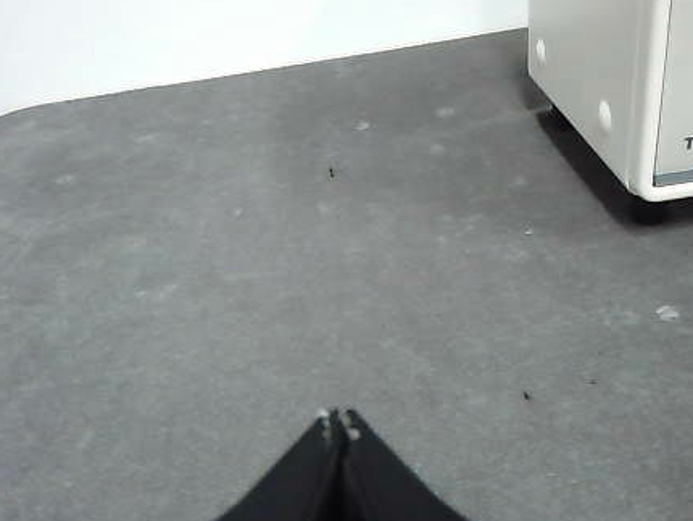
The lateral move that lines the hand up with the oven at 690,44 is 0.15 m right.
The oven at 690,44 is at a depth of 0.33 m.
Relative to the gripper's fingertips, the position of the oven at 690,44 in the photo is higher.
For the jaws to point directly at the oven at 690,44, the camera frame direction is up.
